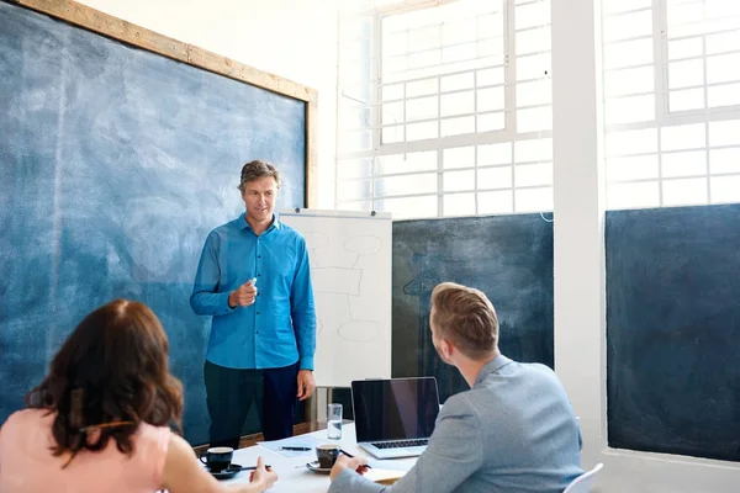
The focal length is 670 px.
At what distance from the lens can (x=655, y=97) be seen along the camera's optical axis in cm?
402

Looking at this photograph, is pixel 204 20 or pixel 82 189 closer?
pixel 82 189

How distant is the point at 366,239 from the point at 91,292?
1.69 meters

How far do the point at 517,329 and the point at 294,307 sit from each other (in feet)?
4.90

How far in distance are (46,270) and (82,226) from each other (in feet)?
0.90

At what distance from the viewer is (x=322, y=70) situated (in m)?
4.92

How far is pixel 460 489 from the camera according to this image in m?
1.64

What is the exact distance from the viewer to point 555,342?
393 centimetres

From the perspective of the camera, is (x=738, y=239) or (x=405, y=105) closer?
(x=738, y=239)

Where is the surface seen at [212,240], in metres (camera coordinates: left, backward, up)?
(0.79, -3.38, 0.03)

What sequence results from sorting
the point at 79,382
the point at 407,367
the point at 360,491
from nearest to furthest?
the point at 79,382 → the point at 360,491 → the point at 407,367

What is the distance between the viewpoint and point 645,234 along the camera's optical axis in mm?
3766

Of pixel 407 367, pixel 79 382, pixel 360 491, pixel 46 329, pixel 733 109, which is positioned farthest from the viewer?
pixel 407 367

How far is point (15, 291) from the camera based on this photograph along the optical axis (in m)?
2.97

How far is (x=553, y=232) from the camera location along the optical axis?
4062mm

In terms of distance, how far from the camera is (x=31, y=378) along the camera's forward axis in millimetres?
3055

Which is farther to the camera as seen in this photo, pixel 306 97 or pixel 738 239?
pixel 306 97

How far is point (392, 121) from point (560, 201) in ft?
5.19

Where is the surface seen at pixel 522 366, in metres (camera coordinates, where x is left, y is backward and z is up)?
(-0.41, -1.82, -0.32)

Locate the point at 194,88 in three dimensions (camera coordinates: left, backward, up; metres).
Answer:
(1.00, -3.82, 0.90)

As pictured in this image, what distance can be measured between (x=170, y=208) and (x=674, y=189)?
2874mm

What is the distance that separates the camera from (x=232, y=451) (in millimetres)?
1983

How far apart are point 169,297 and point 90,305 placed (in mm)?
458
